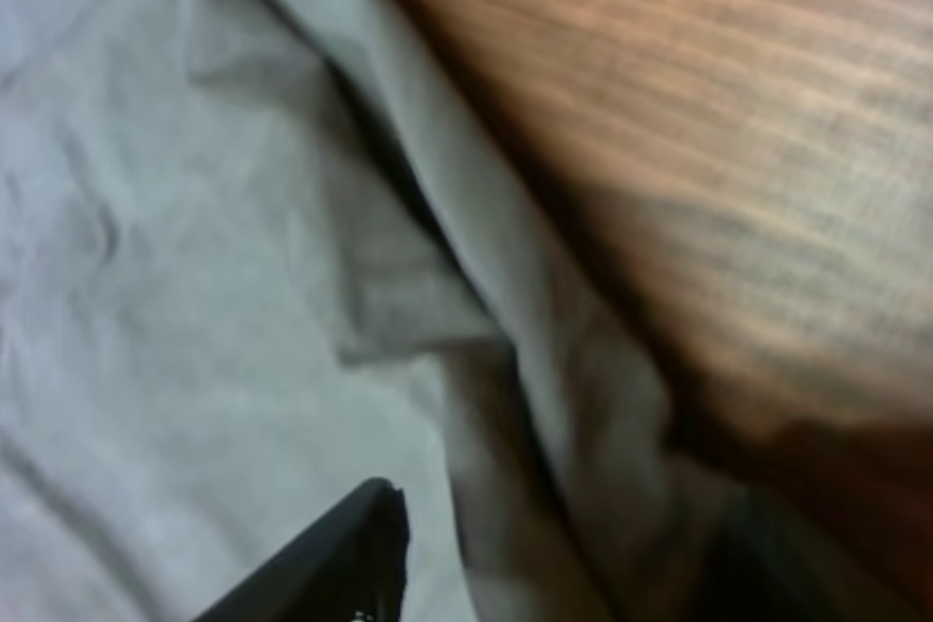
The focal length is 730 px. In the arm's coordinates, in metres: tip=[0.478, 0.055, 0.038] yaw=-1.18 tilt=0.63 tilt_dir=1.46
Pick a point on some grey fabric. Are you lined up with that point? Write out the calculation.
Grey fabric: at (227, 345)
Spot straight below the gripper: (654, 446)
Error right in the picture ~ -0.124 m
Error up in the picture ~ -0.003 m
Picture right, in the arm's axes = (cos(yaw), sin(yaw)) = (cos(-1.18), sin(-1.18)) = (0.381, -0.925)
Picture up, in the arm's axes = (-sin(yaw), cos(yaw)) = (0.925, 0.381)
Move = error right * picture right + error up * picture up = -0.124 * (0.381, -0.925) + (-0.003) * (0.925, 0.381) = (-0.050, 0.114) m
Target = tip + move = (0.478, 0.055) + (-0.050, 0.114) = (0.428, 0.169) m
Length of the move = sqrt((-0.050)**2 + 0.114**2) = 0.124 m
Lined up (within 0.02 m)? 0.124 >= 0.02, so no
